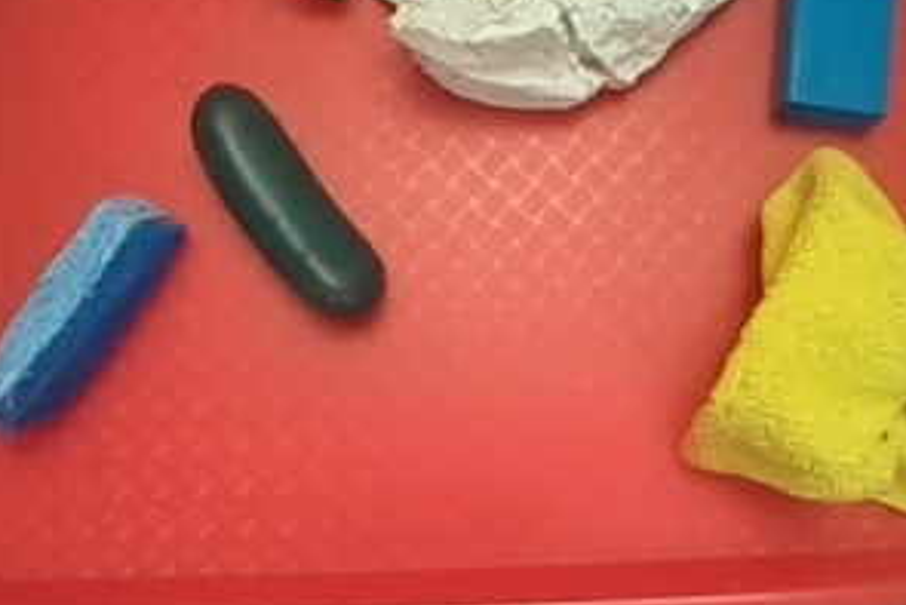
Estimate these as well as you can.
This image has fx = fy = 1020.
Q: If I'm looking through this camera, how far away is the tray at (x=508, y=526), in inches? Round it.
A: 11 in from the camera.
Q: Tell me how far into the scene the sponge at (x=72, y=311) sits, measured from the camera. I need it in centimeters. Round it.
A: It's about 26 cm away.
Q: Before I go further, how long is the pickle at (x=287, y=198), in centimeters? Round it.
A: Estimated 8 cm.
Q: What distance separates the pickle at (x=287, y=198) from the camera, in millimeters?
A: Roughly 273 mm.
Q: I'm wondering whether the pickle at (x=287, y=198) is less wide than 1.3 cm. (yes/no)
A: No.
